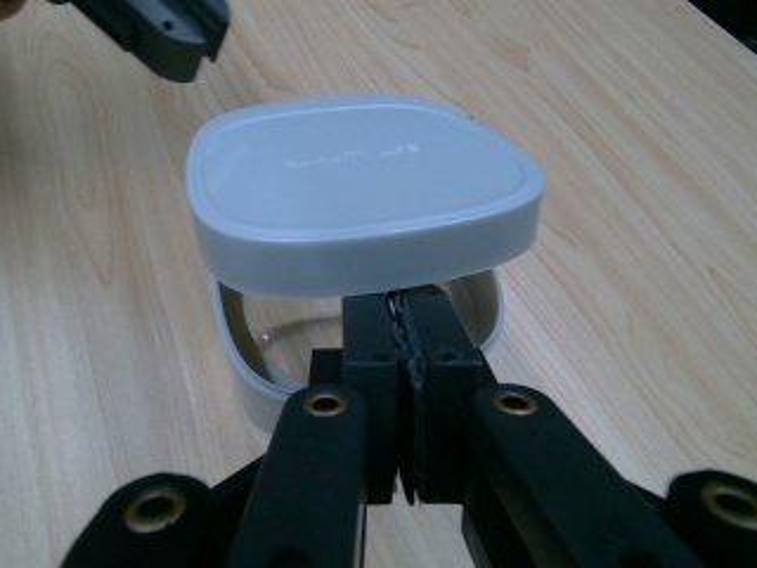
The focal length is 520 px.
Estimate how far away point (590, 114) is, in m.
0.34
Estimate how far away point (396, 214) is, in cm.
9.5
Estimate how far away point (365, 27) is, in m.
0.36
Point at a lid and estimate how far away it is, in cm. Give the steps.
Position in the image: (363, 195)
Edge pixels: (190, 204), (540, 186)
Size in pixels = √((540 - 190)² + (204 - 186)²) = 350 px
Physical size ≈ 6.9 cm
Distance from the camera = focal length × physical size / size in pixels = 520 × 6.9 / 350 = 10.3 cm
